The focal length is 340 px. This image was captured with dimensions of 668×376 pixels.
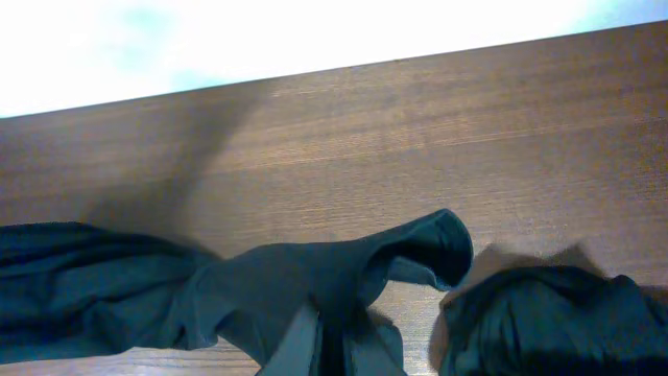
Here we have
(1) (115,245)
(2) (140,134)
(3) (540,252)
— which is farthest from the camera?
(2) (140,134)

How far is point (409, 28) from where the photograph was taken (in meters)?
0.46

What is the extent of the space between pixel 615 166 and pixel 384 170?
0.30 meters

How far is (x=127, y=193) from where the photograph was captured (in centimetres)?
52.8

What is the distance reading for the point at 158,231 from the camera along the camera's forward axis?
1.662 feet

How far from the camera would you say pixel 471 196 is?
0.46 m

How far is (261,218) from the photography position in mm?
490

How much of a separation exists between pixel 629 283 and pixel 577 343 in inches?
3.64

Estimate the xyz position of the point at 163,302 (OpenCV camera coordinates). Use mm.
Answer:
(-219, 151, 439)

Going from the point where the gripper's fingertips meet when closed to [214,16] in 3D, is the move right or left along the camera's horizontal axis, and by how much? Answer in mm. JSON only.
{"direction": "left", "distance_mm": 141}

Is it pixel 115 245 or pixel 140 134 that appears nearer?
pixel 115 245

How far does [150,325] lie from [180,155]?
248 mm

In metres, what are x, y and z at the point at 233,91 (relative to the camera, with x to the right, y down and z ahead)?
(-0.157, -0.153, 0.544)

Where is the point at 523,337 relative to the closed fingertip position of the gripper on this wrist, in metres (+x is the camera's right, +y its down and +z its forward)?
(0.205, 0.126, 0.263)

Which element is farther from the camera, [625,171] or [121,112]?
[121,112]

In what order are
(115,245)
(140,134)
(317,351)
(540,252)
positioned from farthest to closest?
(140,134), (115,245), (540,252), (317,351)

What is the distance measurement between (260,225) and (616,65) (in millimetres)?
556

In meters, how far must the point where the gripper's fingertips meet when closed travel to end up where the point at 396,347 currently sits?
0.38

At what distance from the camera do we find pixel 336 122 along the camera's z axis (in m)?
0.51

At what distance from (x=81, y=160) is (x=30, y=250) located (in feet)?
0.52

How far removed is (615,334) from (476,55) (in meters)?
0.39

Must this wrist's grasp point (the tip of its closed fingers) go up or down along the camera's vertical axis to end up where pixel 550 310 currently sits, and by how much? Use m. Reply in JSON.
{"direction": "down", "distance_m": 0.097}

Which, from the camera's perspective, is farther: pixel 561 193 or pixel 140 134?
pixel 140 134

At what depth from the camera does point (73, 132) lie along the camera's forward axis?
568mm

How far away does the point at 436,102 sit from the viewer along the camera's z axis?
49.7 centimetres

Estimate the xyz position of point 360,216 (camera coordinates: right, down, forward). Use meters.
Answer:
(0.041, 0.042, 0.472)

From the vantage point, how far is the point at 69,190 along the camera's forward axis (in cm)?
54.3
